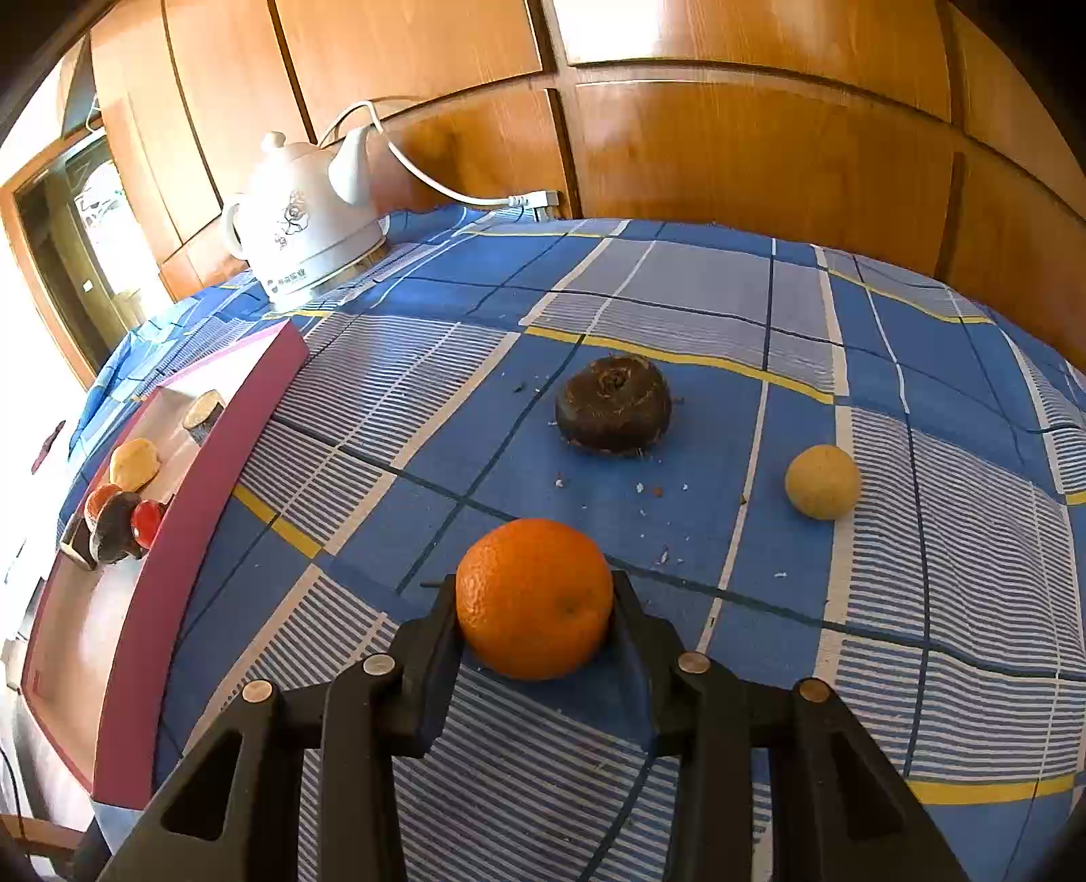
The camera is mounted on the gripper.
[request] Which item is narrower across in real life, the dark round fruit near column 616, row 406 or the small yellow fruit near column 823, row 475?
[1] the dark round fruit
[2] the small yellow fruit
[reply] [2] the small yellow fruit
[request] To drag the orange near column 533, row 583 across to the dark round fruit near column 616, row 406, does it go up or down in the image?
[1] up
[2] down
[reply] [1] up
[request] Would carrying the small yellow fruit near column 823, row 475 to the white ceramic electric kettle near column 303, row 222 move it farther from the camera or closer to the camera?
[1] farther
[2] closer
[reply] [1] farther
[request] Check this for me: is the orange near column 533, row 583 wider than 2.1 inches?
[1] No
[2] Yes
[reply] [1] No
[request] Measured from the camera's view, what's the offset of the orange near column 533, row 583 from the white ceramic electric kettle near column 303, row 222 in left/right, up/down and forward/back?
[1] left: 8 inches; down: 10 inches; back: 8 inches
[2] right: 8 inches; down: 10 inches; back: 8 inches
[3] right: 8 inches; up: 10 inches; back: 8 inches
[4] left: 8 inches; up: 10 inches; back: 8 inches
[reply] [2] right: 8 inches; down: 10 inches; back: 8 inches
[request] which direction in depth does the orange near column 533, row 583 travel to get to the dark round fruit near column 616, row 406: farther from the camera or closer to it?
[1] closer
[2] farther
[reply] [2] farther
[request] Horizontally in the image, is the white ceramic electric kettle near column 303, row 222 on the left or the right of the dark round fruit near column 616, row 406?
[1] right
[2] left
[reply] [2] left
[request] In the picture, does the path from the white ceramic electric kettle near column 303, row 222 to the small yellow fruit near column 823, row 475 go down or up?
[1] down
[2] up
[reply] [1] down
